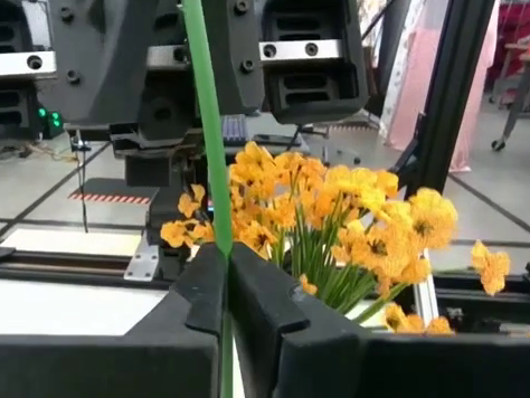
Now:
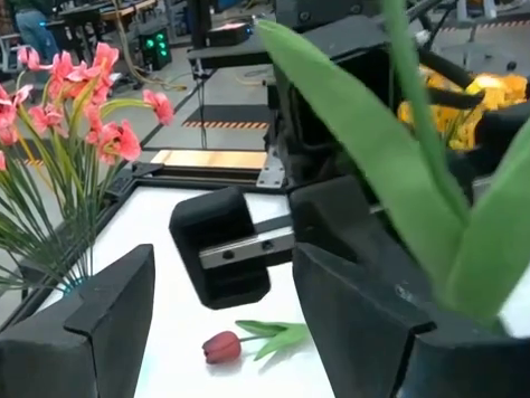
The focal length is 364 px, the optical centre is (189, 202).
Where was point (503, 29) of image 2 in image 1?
[348, 132]
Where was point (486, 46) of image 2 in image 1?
[338, 144]
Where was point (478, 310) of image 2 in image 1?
on the gripper
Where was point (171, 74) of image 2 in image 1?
[62, 144]
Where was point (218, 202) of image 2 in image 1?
moved
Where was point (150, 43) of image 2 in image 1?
[42, 112]
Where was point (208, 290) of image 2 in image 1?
moved
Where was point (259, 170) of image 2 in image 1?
[130, 258]
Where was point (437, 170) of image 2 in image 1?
moved
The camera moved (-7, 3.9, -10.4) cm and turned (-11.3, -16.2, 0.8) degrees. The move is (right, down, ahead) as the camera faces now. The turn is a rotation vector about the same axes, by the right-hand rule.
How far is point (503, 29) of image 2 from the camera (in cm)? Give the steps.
In image 1: (348, 132)
Lens distortion: small
With the camera's turn undone = (348, 132) rotated by (11.3, 16.2, -0.8) degrees = (509, 26)
Disparity in x = 509 - 503 = 6 px, too small to triangulate
Depth by eye: about 365.9 cm
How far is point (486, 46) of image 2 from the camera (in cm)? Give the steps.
In image 1: (338, 144)
Lens distortion: small
With the camera's turn undone = (338, 144) rotated by (11.3, 16.2, -0.8) degrees = (492, 44)
Disparity in x = 492 - 486 = 6 px, too small to triangulate
Depth by eye: about 329.7 cm
